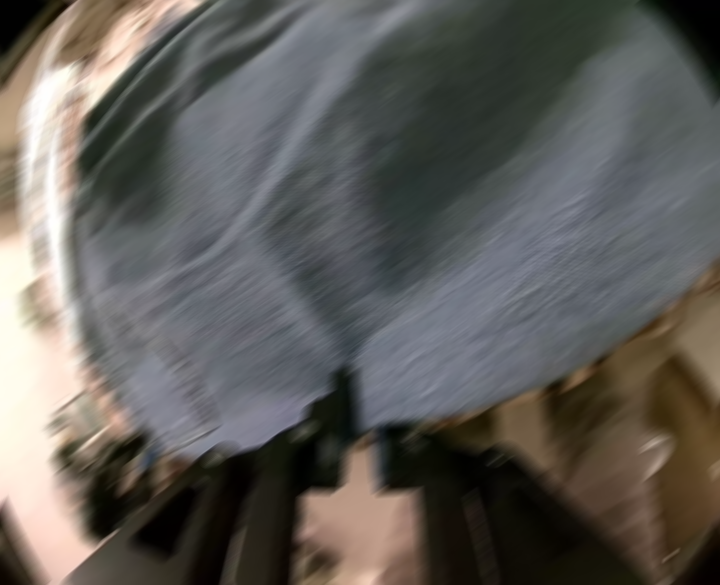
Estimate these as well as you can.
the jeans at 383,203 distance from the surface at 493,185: 3.4 centimeters
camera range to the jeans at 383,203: 7.9 centimeters
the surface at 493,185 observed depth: 6.9 centimeters
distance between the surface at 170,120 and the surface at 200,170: 4.0 centimeters
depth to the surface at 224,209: 9.8 centimeters
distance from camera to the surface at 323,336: 10.2 centimeters
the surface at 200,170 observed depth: 9.6 centimeters
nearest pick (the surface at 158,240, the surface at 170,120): the surface at 170,120
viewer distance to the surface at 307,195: 8.4 centimeters
